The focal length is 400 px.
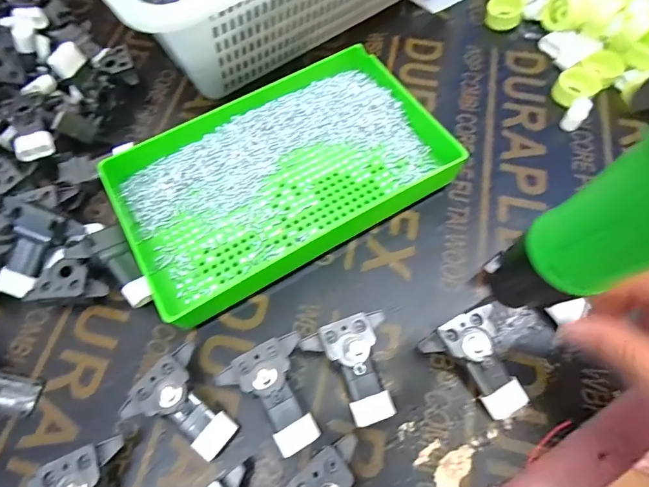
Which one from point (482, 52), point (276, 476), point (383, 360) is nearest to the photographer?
point (276, 476)

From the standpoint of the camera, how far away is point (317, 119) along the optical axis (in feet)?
1.105

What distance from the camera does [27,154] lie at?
1.034ft

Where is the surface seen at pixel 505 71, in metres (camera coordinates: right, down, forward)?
(0.175, -0.166, 0.386)

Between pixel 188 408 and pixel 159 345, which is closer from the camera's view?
pixel 188 408

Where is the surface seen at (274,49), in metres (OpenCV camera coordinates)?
(-0.045, -0.175, 0.357)

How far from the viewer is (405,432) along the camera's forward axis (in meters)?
0.256

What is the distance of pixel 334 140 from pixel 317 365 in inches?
7.19

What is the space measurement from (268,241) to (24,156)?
0.211 meters

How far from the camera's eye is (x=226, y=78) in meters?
0.349

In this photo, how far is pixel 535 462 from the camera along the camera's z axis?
242 millimetres

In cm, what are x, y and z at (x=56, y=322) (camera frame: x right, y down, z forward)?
(-19.9, 5.9, 29.1)

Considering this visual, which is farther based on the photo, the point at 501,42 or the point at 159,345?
the point at 501,42

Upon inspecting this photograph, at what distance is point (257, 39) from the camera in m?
0.333

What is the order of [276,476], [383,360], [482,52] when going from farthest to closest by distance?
[482,52] → [383,360] → [276,476]

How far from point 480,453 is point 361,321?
10.8cm

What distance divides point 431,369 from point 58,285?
0.265m

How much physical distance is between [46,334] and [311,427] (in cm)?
20.6

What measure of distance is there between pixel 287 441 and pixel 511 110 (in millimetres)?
333

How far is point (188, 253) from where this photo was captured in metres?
0.298

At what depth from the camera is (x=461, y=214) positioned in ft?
1.053

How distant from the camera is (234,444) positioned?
252mm

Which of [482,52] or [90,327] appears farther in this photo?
[482,52]
